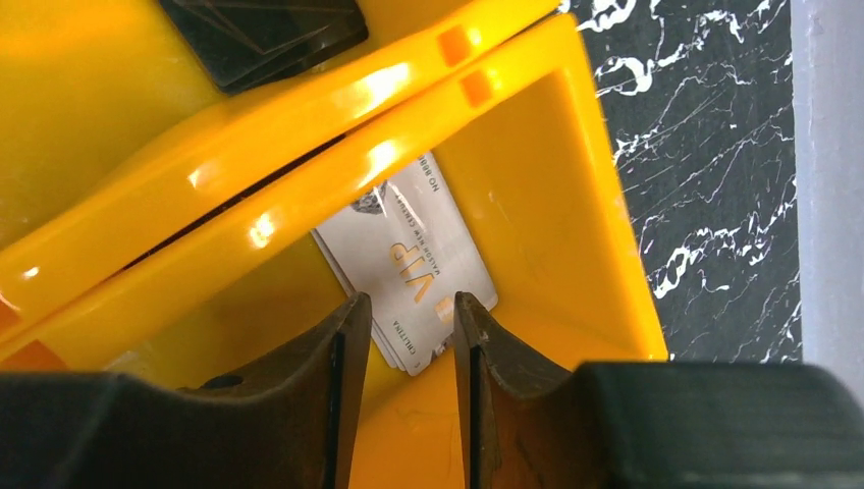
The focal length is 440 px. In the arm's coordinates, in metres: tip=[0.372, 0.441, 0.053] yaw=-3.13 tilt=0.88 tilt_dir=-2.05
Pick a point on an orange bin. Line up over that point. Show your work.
Orange bin: pixel (554, 172)
Going straight down, the gripper lands at: (377, 287)
Gap right in the picture ≈ 0.027 m
Gap up in the picture ≈ 0.042 m
Picture right, in the arm's axes = (cos(yaw), sin(yaw)) = (cos(-3.13), sin(-3.13)) = (-1.000, -0.012)
Picture up, in the arm's axes = (-sin(yaw), cos(yaw)) = (0.012, -1.000)
Move = gap right × picture right + gap up × picture up = 0.027 × (-1.000, -0.012) + 0.042 × (0.012, -1.000) = (-0.026, -0.042) m
Target = tip + move = (0.372, 0.441) + (-0.026, -0.042) = (0.346, 0.399) m
Distance to move = √((-0.026)² + (-0.042)²) = 0.049 m
Lined up already (within 0.02 m)? 0.049 ≥ 0.02, so no
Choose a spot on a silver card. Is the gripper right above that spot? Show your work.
Silver card: pixel (413, 271)
Going straight down, the gripper lands at: (377, 287)
Gap right in the picture ≈ 0.015 m
Gap up in the picture ≈ 0.005 m
Picture right, in the arm's axes = (cos(yaw), sin(yaw)) = (cos(-3.13), sin(-3.13)) = (-1.000, -0.012)
Picture up, in the arm's axes = (-sin(yaw), cos(yaw)) = (0.012, -1.000)
Move = gap right × picture right + gap up × picture up = 0.015 × (-1.000, -0.012) + 0.005 × (0.012, -1.000) = (-0.015, -0.005) m
Target = tip + move = (0.372, 0.441) + (-0.015, -0.005) = (0.357, 0.436) m
Distance to move = √((-0.015)² + (-0.005)²) = 0.016 m
Lined up (within 0.02 m)? 0.016 < 0.02, so yes
